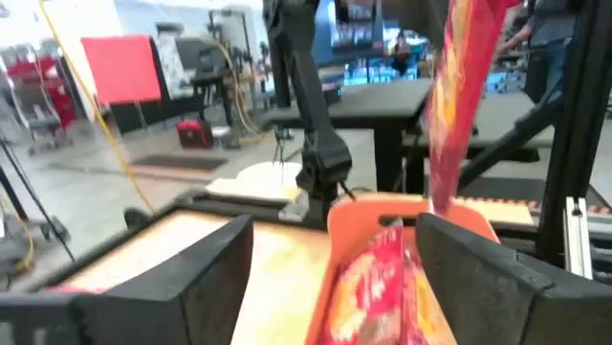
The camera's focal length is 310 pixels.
Find: distance between gripper tips and the basket at x=368, y=216.
[1] 6.2 centimetres
[2] 10.6 centimetres
[3] 18.0 centimetres
[4] 30.7 centimetres
=> [4]
